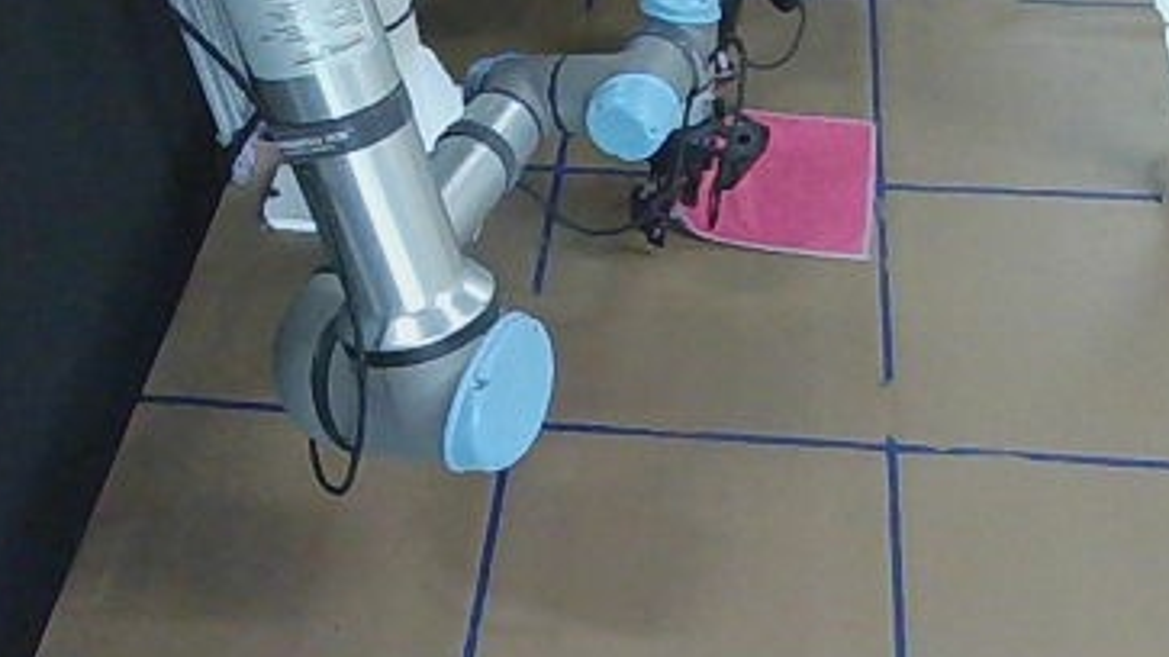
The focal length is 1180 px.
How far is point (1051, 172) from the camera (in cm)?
147.5
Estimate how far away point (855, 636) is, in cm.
111.2
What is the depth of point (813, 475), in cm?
121.5
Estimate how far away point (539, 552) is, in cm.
116.3
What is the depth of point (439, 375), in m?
0.81
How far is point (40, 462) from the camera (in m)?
1.26
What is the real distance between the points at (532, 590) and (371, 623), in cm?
15.4
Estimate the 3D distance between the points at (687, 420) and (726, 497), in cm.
10.7
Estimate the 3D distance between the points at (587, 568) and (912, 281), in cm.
52.8
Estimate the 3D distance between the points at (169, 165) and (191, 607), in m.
0.68
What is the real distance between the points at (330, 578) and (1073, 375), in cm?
81.3
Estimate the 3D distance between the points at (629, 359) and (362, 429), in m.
0.49
